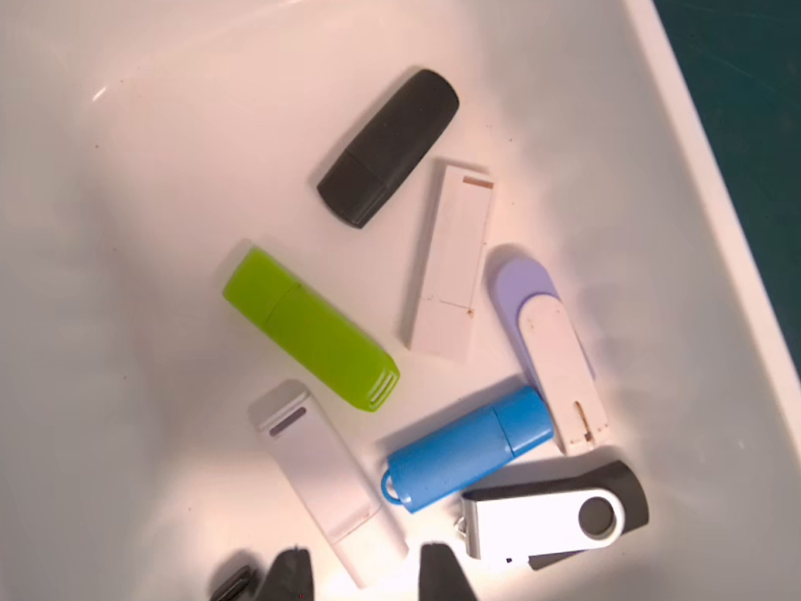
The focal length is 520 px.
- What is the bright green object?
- A USB flash drive
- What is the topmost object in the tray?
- A black USB flash drive
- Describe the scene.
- Several USB flash drives in different colours lie scattered in a white plastic tray. They include black, green, blue, white, purple-and-white and silver-and-black ones. The dark tips of a gripper show at the bottom edge, and a dark green surface is visible outside the tray.
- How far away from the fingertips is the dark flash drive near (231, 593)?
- 9 cm
